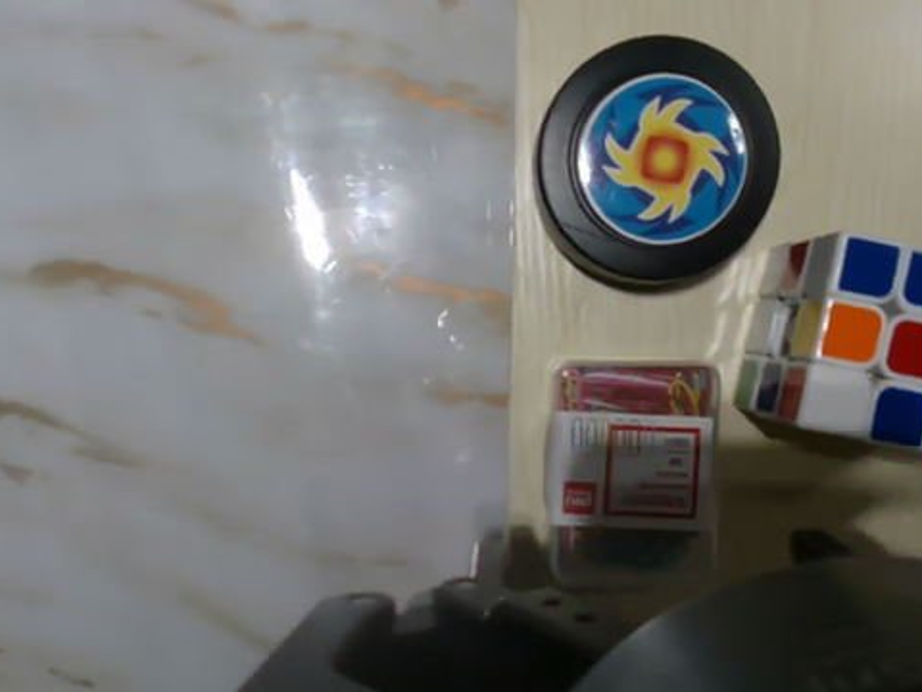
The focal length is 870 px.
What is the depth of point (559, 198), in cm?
25.9
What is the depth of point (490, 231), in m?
0.417
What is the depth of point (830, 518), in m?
0.295
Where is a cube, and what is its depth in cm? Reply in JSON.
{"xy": [840, 327], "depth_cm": 23.7}
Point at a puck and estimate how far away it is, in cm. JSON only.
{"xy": [657, 150], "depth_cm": 25.6}
